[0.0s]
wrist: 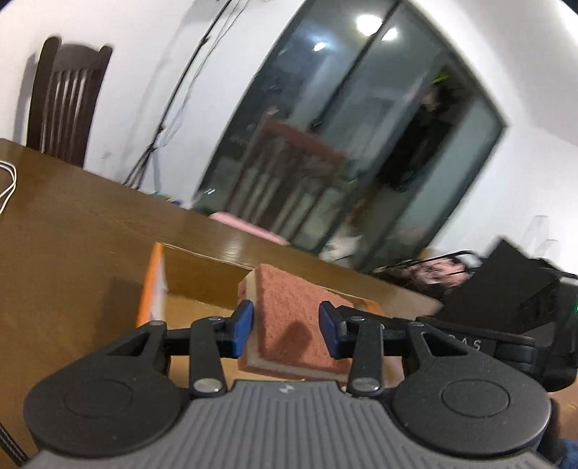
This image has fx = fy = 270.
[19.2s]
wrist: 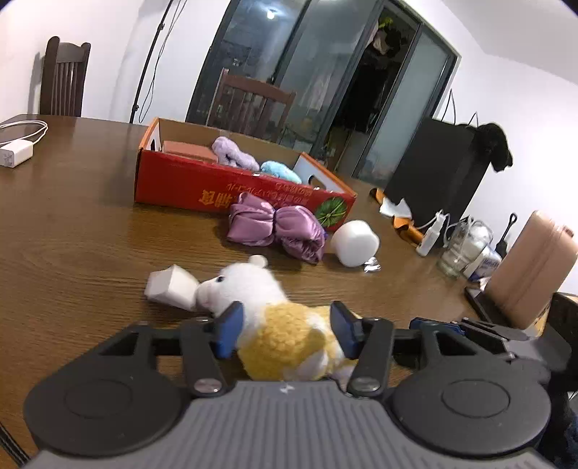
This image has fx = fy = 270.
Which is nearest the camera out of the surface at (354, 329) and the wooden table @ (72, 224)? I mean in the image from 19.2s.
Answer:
surface at (354, 329)
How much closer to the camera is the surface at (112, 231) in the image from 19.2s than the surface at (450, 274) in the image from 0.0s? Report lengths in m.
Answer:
1.664
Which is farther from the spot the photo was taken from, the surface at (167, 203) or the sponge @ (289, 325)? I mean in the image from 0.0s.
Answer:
surface at (167, 203)
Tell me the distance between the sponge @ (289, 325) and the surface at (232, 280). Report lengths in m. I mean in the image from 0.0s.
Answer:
0.202
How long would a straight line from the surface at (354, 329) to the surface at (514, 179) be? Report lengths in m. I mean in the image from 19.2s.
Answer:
2.941
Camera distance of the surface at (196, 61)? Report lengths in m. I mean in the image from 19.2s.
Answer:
1.514
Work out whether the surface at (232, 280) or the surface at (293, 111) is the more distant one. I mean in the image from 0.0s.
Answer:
surface at (293, 111)
